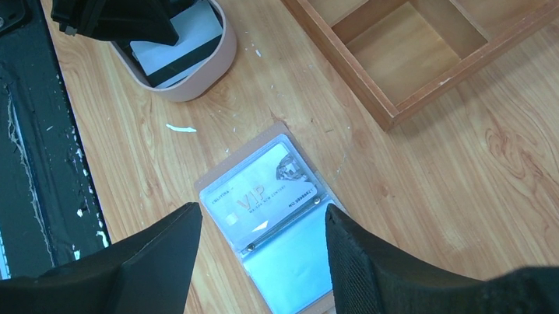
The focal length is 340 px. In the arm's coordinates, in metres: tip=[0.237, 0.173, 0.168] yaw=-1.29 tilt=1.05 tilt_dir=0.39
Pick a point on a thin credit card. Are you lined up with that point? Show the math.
Thin credit card: at (269, 189)
Where the gripper would land if it went straight down: (295, 218)
Error right in the image: about -0.021 m
Error up in the image: about 0.026 m
Image right, in the arm's axes = (cos(yaw), sin(yaw)) = (cos(-1.29), sin(-1.29)) = (0.277, -0.961)
Image up, in the arm's axes = (-sin(yaw), cos(yaw)) = (0.961, 0.277)
Move = error right * image right + error up * image up = -0.021 * (0.277, -0.961) + 0.026 * (0.961, 0.277) = (0.019, 0.027) m
Goal = tip + move = (0.237, 0.173) + (0.019, 0.027) = (0.256, 0.200) m
Length of the move = sqrt(0.019^2 + 0.027^2) = 0.033 m
Lined up (within 0.02 m)? 0.033 >= 0.02, so no
